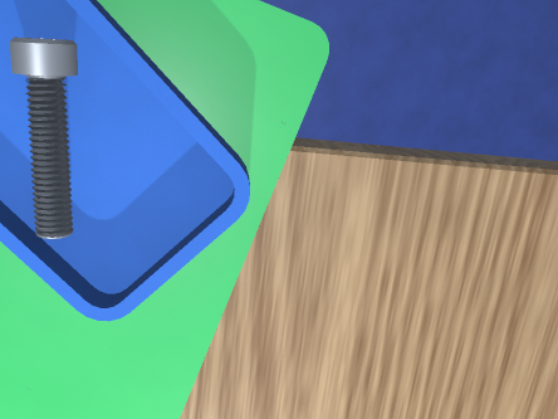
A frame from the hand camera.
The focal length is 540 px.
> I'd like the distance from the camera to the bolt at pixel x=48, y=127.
8.3 in
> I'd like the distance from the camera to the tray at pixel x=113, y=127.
9.0 in
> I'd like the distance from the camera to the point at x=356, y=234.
10.1 in
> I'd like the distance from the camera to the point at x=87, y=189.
9.3 in
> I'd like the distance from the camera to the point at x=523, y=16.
42.4 in
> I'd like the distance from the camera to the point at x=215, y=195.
9.5 in
